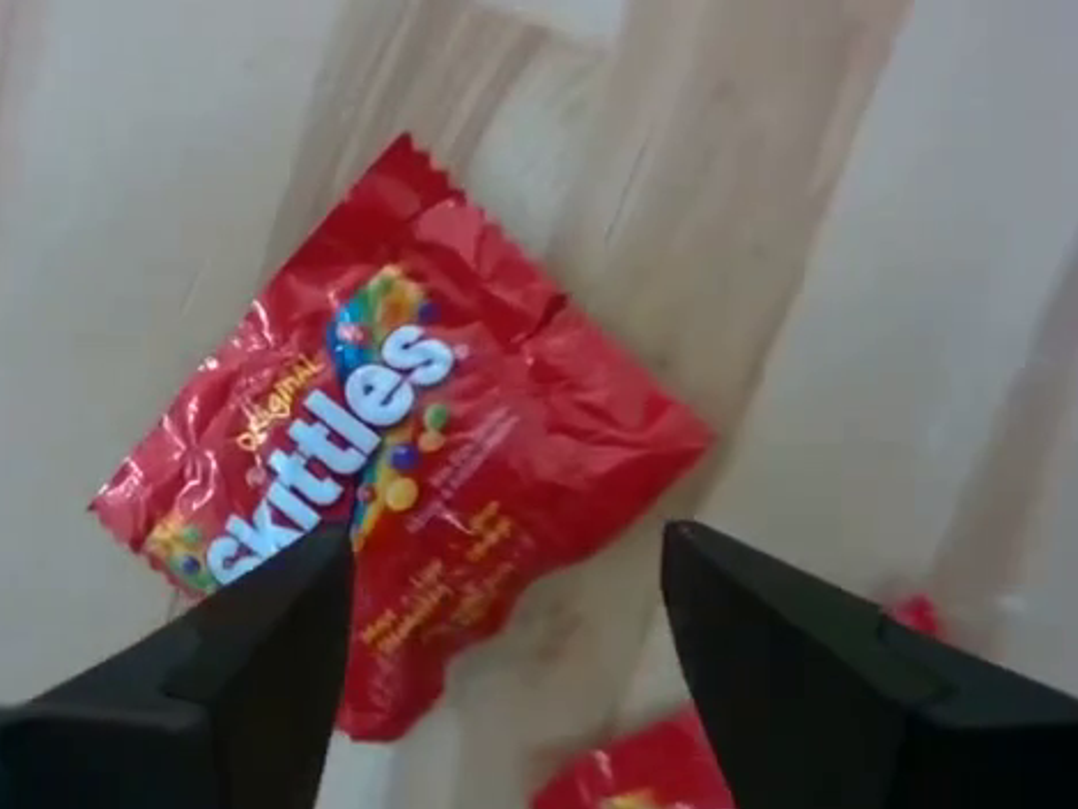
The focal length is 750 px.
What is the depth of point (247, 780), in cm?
6.5
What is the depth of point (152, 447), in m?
0.127
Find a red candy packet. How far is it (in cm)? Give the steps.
Location: (414, 398)
Opposite edges: (244, 320), (520, 587)
Size in pixels = √((520 - 244)² + (587 - 320)²) = 384 px
True size ≈ 6.4 cm
Distance from the camera = focal length × true size / size in pixels = 750 × 6.4 / 384 = 12.5 cm
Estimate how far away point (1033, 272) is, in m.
0.128
